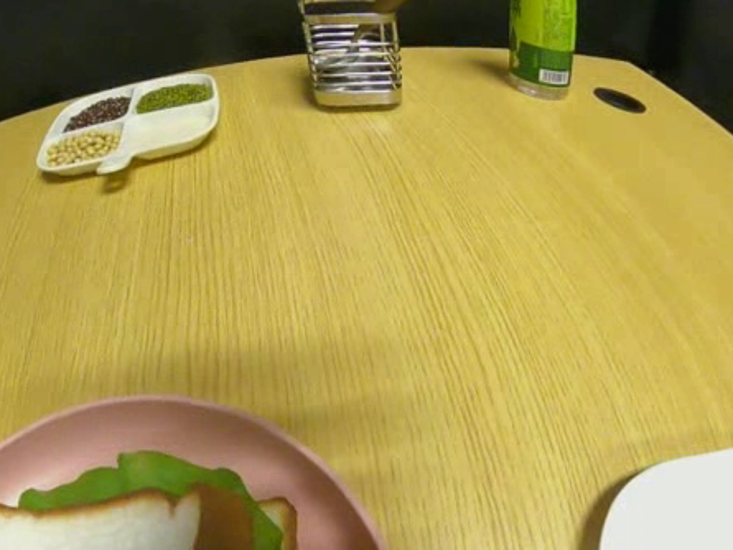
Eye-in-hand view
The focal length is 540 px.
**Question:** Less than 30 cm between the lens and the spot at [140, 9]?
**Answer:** No

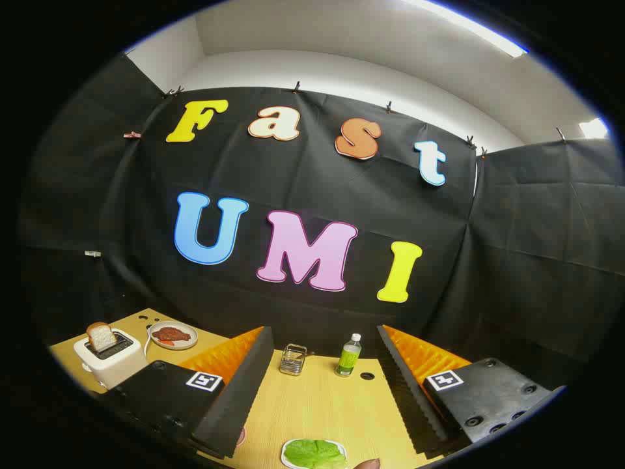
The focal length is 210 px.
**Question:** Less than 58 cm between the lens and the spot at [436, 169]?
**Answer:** No

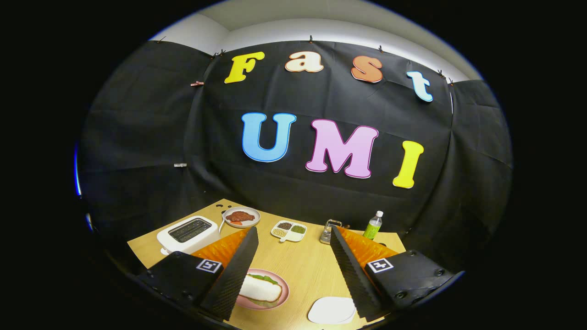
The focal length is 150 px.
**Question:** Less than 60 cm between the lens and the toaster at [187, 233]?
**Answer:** Yes

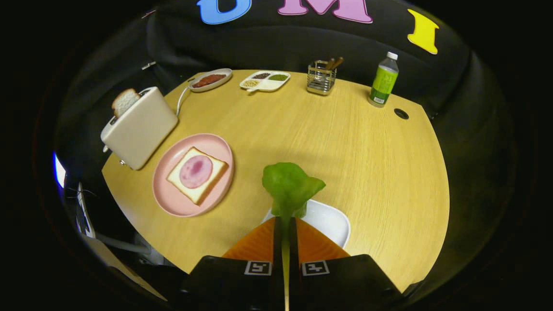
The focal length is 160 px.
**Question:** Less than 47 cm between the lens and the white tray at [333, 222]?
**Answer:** Yes

